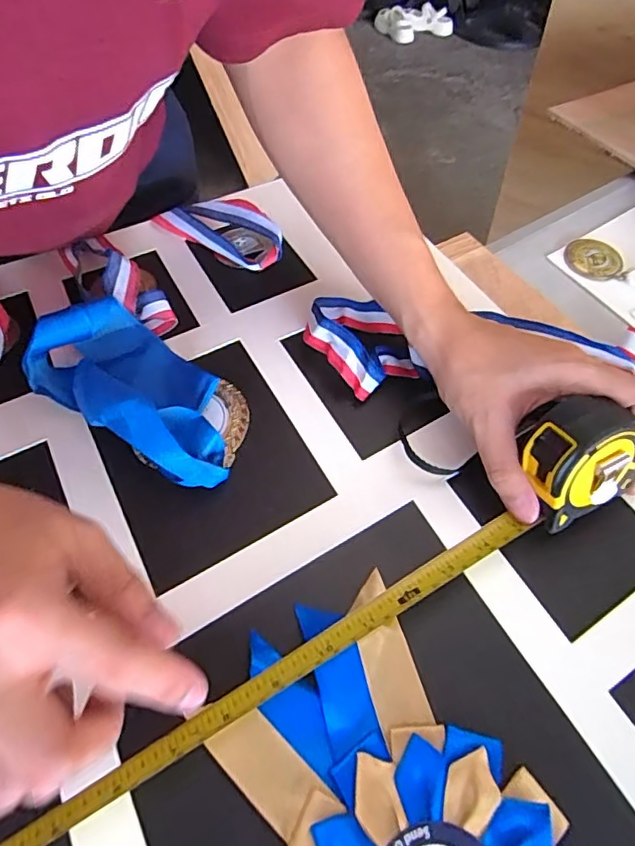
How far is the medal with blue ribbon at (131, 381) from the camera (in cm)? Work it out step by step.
Edge pixels: (36, 321), (236, 452)
Actual size ≈ 15.0 cm
Size in the image = √((236 - 36)² + (452 - 321)²) = 239 px
Focal length ≈ 540 px
Distance = focal length · actual size / size in the image = 540 · 15.0 / 239 = 33.9 cm
